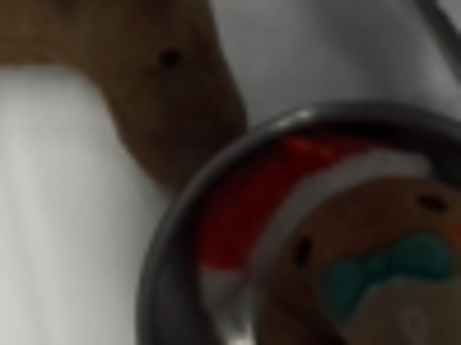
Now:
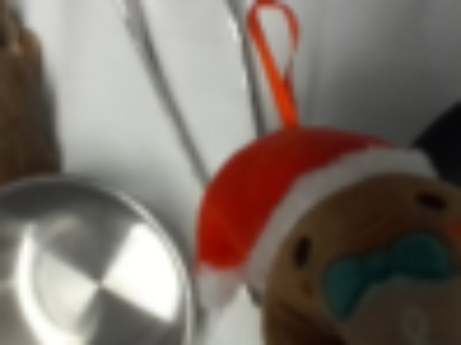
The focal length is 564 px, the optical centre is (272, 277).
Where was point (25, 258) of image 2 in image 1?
hidden
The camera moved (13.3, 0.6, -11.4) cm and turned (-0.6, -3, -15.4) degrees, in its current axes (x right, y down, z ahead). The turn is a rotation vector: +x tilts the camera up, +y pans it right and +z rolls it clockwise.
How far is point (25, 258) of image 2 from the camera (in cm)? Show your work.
In image 1: hidden, so can't triangulate
Estimated depth ~ 32.2 cm
